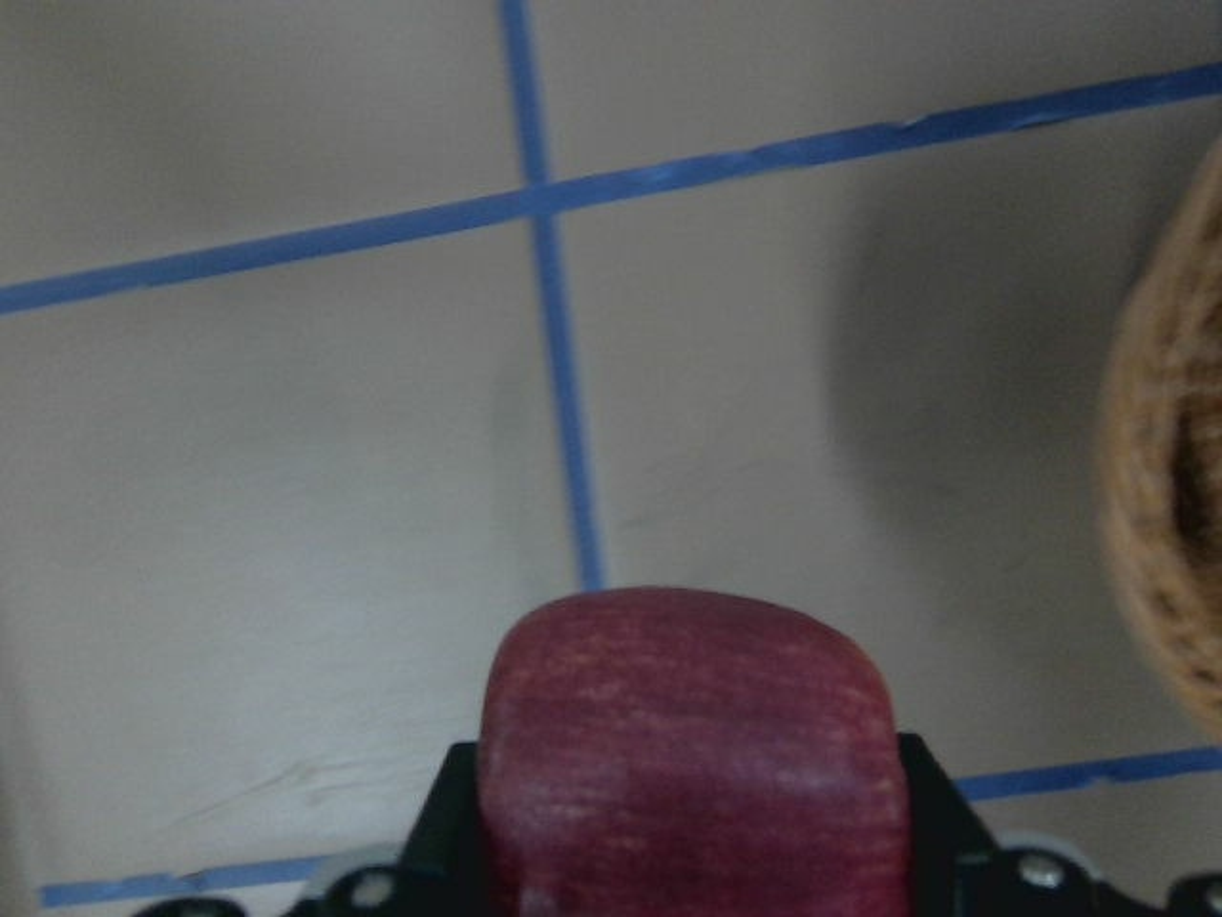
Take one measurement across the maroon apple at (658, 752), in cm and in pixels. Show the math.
Real span ≈ 6.1 cm
Opposite edges: (480, 752), (896, 752)
Apparent span = 896 - 480 = 416 px
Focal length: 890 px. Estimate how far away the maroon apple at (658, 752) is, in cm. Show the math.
Distance from the camera = focal length × real span / apparent span = 890 × 6.1 / 416 = 13.1 cm
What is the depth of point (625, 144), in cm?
31.4
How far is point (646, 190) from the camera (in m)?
0.316
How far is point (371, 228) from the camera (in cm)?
32.3
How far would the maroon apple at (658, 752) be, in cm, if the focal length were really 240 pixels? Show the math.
Distance from the camera = focal length × real span / apparent span = 240 × 6.1 / 416 = 3.5 cm
